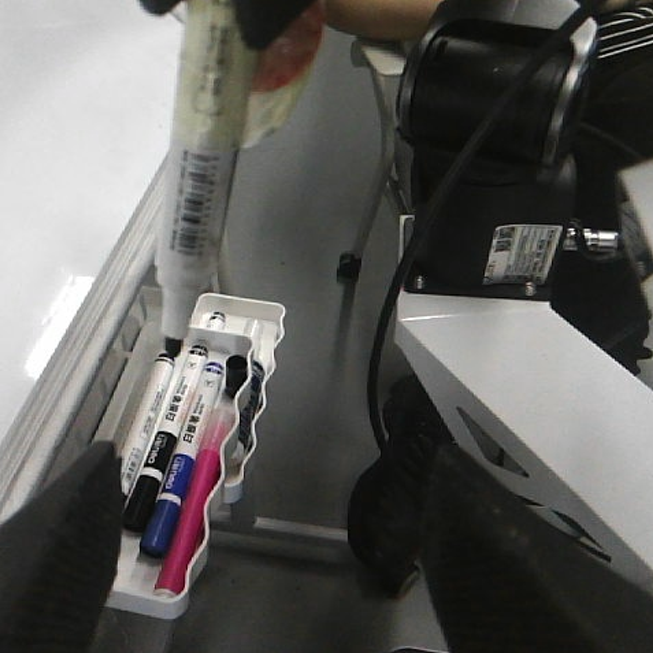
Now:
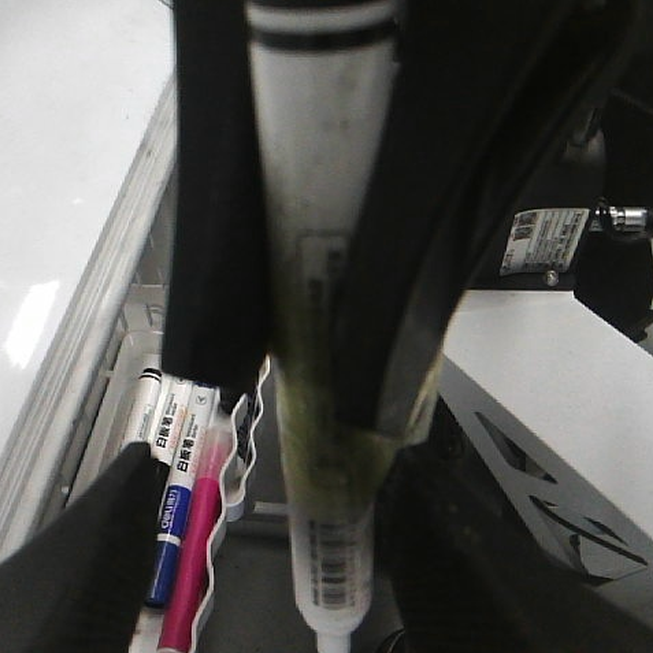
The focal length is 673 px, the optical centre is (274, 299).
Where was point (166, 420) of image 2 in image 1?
[176, 398]
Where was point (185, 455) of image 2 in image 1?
[191, 428]
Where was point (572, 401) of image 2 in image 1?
[544, 401]
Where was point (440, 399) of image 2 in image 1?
[425, 393]
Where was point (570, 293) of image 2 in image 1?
[546, 304]
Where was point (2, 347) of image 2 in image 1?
[44, 294]
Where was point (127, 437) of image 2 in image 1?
[140, 411]
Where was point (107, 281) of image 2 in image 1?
[134, 254]
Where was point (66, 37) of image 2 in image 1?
[114, 56]
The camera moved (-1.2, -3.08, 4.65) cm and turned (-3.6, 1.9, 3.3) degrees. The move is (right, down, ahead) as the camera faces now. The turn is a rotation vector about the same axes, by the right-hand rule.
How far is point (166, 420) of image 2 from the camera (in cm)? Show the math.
Match in image 1: (176, 398)
Lens distortion: small
Corrected for the turn = (176, 398) rotated by (3.6, -1.9, -3.3) degrees = (159, 362)
Shift in y = 362 - 420 = -58 px
Pixels from centre = 362 - 299 = 63 px
Depth = (focal length · move down - pixels from centre · move ahead) / shift = (673 · (-3.08) - 63 · 4.65) / (-58) = (-2072.84 - 292.95) / (-58) = -2365.79 / (-58) = 40.8 cm
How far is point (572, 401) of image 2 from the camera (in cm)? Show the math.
Match in image 1: (544, 401)
Lens distortion: small
Corrected for the turn = (544, 401) rotated by (3.6, -1.9, -3.3) degrees = (521, 342)
Shift in y = 342 - 401 = -59 px
Pixels from centre = 342 - 299 = 43 px
Depth = (focal length · move down - pixels from centre · move ahead) / shift = (673 · (-3.08) - 43 · 4.65) / (-59) = (-2072.84 - 199.95) / (-59) = -2272.79 / (-59) = 38.5 cm
